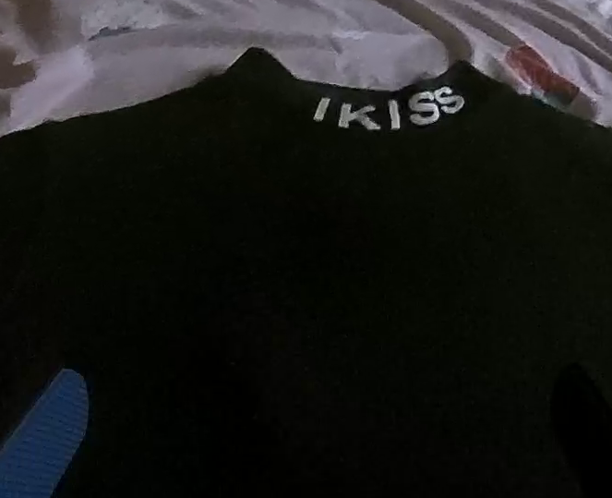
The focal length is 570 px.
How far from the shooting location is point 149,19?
1.166 feet

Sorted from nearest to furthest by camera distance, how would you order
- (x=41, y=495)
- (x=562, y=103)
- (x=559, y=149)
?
(x=41, y=495) < (x=559, y=149) < (x=562, y=103)

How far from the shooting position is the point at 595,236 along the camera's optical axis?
0.267 m

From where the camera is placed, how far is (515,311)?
0.238m

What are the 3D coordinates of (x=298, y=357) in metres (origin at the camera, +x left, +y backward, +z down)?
(0.003, -0.214, 0.041)

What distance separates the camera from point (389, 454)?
0.198 meters

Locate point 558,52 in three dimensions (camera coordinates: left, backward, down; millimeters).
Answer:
(-195, -388, -149)

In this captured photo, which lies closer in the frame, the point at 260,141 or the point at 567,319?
the point at 567,319

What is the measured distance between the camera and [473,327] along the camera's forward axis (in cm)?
23.2

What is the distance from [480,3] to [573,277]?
272 mm

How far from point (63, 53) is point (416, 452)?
29.1cm

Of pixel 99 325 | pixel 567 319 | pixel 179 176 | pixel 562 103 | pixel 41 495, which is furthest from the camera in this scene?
pixel 562 103

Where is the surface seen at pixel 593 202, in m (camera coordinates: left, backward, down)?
(-0.155, -0.279, -0.023)

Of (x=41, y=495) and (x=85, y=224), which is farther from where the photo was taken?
(x=85, y=224)

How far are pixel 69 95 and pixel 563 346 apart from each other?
0.294 m

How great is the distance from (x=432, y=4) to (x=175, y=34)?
0.669 feet

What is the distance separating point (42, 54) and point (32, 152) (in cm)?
10.5

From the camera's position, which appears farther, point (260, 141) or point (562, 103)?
point (562, 103)

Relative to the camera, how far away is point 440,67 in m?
0.355

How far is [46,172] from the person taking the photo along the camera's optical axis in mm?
258

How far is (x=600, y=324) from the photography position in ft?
0.781

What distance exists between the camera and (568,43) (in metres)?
0.399

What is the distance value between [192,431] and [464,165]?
18.9 cm
